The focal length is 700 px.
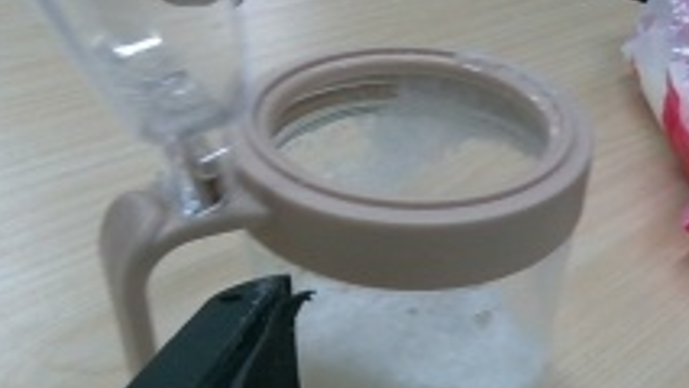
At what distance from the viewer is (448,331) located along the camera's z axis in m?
0.14

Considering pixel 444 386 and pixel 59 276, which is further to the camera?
pixel 59 276

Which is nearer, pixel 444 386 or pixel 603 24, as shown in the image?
pixel 444 386

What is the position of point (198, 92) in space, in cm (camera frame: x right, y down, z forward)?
(-1.9, -1.3, 9.9)

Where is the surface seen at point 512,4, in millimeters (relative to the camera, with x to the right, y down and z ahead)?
(116, -129, 483)

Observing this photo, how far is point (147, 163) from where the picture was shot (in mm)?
317

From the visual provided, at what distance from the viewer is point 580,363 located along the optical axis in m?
0.21

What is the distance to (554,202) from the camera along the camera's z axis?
5.21 inches

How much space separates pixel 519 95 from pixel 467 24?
0.30m

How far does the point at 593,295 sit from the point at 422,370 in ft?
0.38

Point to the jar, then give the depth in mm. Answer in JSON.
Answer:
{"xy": [415, 269], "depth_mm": 128}

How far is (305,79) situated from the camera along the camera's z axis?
0.570 ft

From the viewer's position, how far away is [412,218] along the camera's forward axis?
0.12 meters

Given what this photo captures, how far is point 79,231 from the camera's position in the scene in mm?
279

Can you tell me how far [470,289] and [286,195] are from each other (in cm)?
3.9

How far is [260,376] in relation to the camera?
0.08 m

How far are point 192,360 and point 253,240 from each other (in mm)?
68

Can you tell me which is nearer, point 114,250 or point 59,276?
point 114,250
